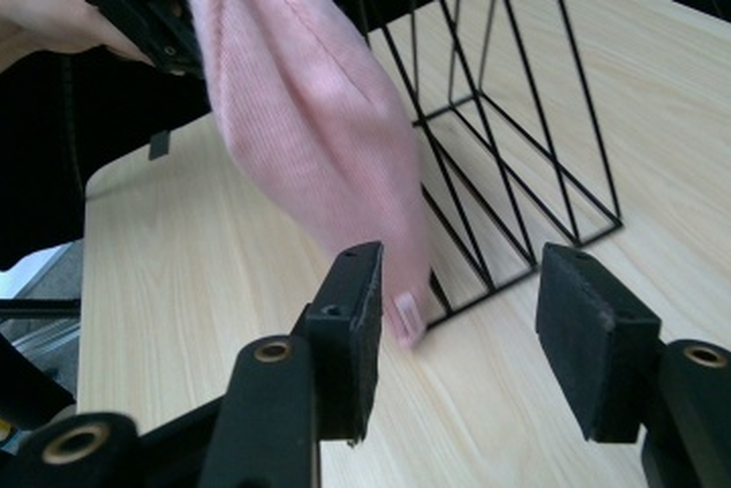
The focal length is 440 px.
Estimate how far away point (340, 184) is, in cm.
19.3
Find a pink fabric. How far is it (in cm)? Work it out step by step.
Pixel: (317, 135)
Edges: (268, 195), (400, 107)
Span in the image = sqrt((400 - 268)^2 + (195 - 107)^2) = 159 px
Physical span ≈ 6.9 cm
Distance = focal length * physical span / span in the image = 440 * 6.9 / 159 = 19.1 cm
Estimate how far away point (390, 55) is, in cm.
47.9
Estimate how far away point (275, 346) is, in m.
0.07
